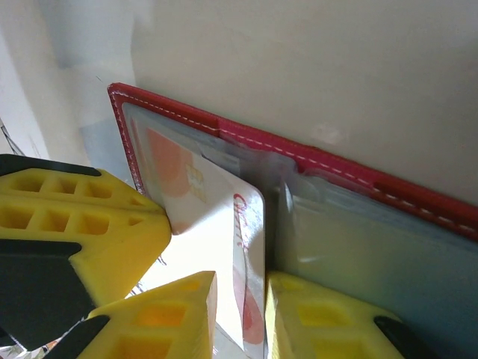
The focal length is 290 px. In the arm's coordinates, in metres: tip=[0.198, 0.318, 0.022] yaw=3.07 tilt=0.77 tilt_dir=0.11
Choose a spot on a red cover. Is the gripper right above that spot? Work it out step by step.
Red cover: pixel (453, 215)
Going straight down, the gripper lands at: (243, 283)
Offset right in the image ≈ 0.041 m
Offset up in the image ≈ 0.048 m
Image right, in the arm's axes = (cos(yaw), sin(yaw)) = (cos(3.07), sin(3.07)) = (-0.997, 0.072)
Image up, in the arm's axes = (-sin(yaw), cos(yaw)) = (-0.072, -0.997)
Move = offset right × image right + offset up × image up = 0.041 × (-0.997, 0.072) + 0.048 × (-0.072, -0.997) = (-0.044, -0.045) m
Goal = tip + move = (0.198, 0.318) + (-0.044, -0.045) = (0.154, 0.273) m
Length of the move = √((-0.044)² + (-0.045)²) = 0.063 m
Lined up (within 0.02 m)? 0.063 ≥ 0.02, so no
